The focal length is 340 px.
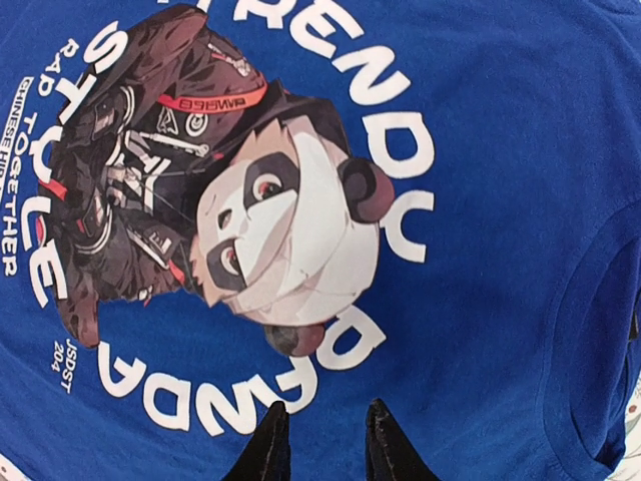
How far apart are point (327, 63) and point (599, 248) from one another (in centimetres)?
15.3

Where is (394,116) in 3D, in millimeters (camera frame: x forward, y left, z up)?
(132, -30, 50)

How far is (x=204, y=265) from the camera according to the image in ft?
0.447

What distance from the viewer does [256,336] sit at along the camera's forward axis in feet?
0.444

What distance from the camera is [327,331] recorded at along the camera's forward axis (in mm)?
134

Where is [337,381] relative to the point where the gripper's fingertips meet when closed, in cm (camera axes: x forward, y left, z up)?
(4.0, -0.5, -0.7)

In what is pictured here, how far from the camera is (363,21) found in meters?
0.133

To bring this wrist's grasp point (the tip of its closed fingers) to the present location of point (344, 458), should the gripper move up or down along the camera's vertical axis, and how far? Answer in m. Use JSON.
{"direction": "down", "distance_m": 0.048}

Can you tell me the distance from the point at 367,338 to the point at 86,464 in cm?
18.9

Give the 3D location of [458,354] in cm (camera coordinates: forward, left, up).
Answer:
(13.0, -5.7, -4.9)

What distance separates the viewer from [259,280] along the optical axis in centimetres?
13.5

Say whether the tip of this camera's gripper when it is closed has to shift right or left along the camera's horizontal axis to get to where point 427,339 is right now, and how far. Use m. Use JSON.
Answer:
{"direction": "right", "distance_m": 0.042}

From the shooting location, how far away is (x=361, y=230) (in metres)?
0.133

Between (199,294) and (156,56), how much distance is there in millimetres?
116

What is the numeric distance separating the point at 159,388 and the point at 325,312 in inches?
3.46

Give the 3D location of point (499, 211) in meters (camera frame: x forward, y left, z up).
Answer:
(0.130, -0.074, 0.011)

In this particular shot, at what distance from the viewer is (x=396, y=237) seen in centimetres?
13.2

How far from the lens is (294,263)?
0.440 ft

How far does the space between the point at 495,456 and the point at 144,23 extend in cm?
28.2

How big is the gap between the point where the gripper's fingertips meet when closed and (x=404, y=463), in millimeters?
37

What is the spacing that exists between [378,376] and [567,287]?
9.5 centimetres

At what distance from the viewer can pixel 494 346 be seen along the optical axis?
12.9 centimetres
